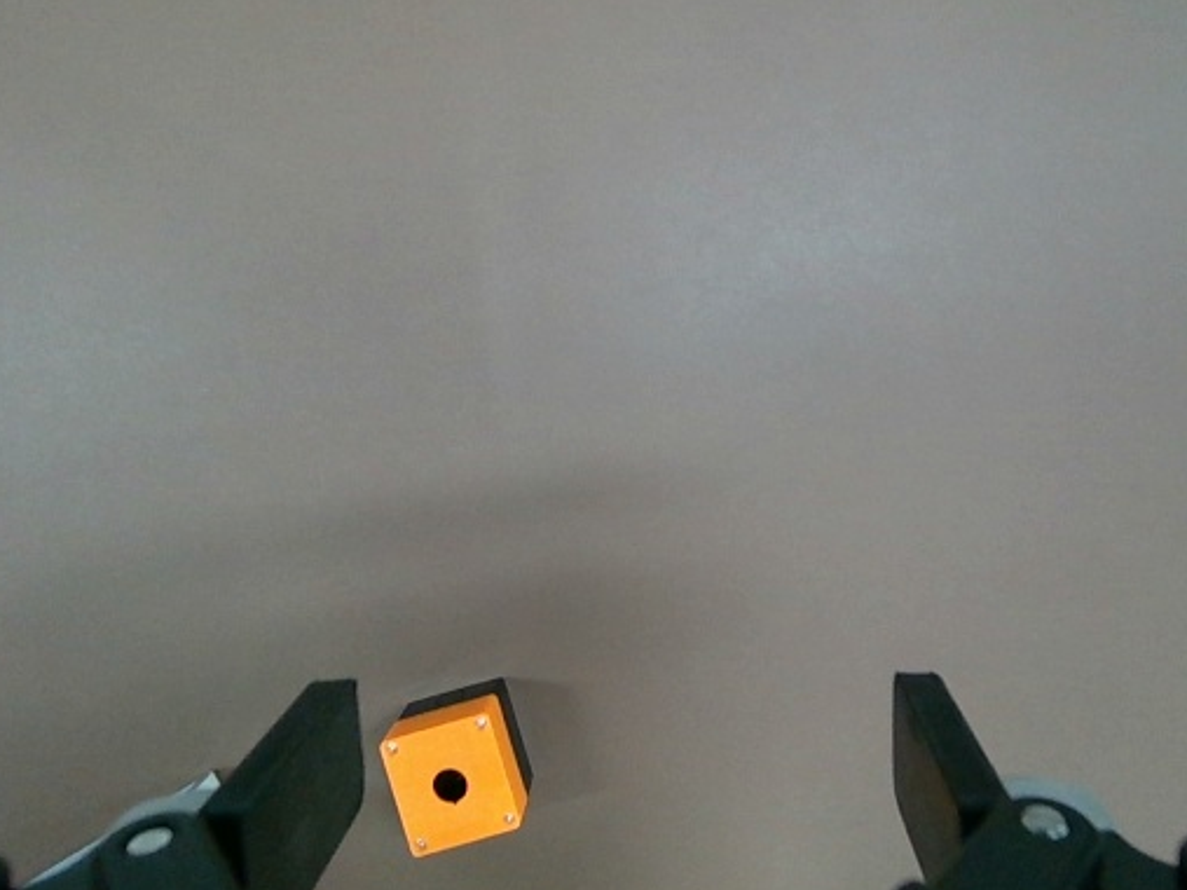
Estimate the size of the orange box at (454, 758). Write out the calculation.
True span ≈ 9.6 cm
Edge pixels: (436, 696), (479, 839)
Apparent span = √((479 − 436)² + (839 − 696)²) = 149 px
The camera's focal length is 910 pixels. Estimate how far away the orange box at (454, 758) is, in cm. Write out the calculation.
Distance = focal length × true span ÷ apparent span = 910 × 9.6 ÷ 149 = 58.6 cm
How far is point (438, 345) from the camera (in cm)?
62.3
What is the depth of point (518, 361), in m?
0.625
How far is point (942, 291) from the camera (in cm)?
62.9
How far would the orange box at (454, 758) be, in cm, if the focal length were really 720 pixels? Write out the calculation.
Distance = focal length × true span ÷ apparent span = 720 × 9.6 ÷ 149 = 46.4 cm
